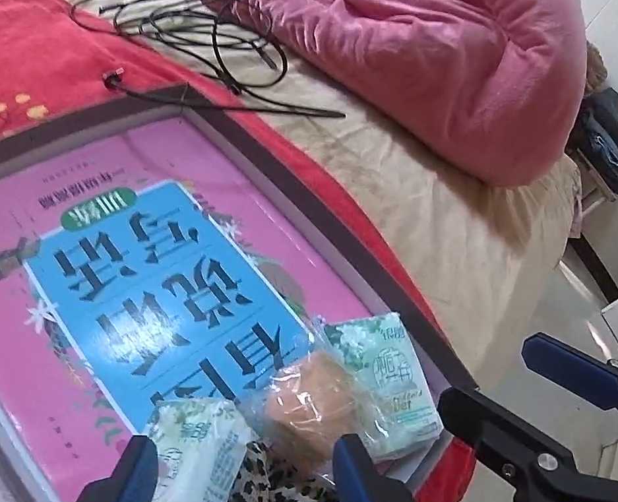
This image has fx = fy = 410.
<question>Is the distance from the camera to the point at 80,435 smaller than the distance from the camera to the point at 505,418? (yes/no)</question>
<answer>No.</answer>
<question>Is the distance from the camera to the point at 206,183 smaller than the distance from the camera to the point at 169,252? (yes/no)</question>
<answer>No.</answer>
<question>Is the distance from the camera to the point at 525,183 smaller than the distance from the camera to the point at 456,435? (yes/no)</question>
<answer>No.</answer>
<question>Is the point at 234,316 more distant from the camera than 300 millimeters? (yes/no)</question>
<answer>No.</answer>
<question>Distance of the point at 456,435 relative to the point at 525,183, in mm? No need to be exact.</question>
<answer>394 millimeters.</answer>
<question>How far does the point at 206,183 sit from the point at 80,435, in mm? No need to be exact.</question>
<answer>182 millimeters.</answer>
